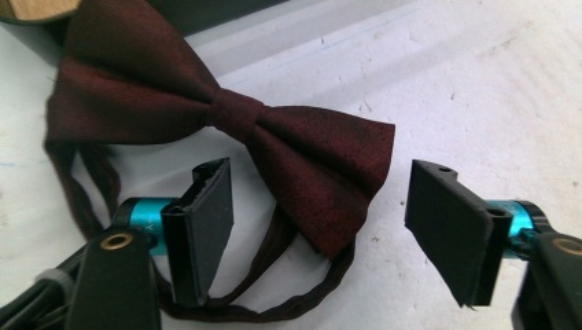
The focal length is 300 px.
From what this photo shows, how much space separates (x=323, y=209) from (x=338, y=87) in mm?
64

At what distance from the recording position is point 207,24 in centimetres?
13.5

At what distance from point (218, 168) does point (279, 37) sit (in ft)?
0.27

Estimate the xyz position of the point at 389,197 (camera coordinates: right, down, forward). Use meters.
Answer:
(0.043, 0.014, 0.132)

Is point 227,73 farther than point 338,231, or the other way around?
point 227,73

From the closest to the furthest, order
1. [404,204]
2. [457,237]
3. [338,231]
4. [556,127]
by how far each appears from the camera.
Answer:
1. [457,237]
2. [338,231]
3. [404,204]
4. [556,127]

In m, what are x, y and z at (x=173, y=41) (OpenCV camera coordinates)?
(-0.039, -0.041, 0.098)

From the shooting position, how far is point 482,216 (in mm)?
67

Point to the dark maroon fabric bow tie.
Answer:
(227, 114)

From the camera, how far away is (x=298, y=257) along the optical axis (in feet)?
0.40

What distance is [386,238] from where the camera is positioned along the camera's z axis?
5.03 inches

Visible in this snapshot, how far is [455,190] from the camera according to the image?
7.7 cm

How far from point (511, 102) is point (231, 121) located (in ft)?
0.48

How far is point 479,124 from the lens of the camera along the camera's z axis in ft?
0.49

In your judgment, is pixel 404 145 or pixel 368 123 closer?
pixel 368 123

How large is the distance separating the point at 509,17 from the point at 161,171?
0.20 m

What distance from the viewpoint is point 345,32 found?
5.87 inches

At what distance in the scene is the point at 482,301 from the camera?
0.07m
